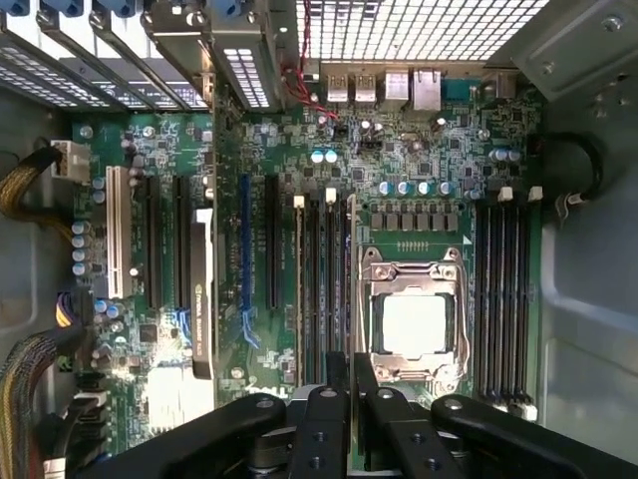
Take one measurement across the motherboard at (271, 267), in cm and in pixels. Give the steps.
Real size ≈ 31.9 cm
Opposite edges: (77, 279), (539, 251)
Size in the image = √((539 - 77)² + (279 - 251)²) = 463 px
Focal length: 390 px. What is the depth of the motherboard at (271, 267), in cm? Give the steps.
Distance = focal length · real size / size in the image = 390 · 31.9 / 463 = 26.9 cm
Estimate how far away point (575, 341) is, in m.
0.240
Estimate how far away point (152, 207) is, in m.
0.255
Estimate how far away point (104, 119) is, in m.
0.263
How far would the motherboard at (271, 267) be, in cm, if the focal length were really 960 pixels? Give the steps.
Distance = focal length · real size / size in the image = 960 · 31.9 / 463 = 66.1 cm
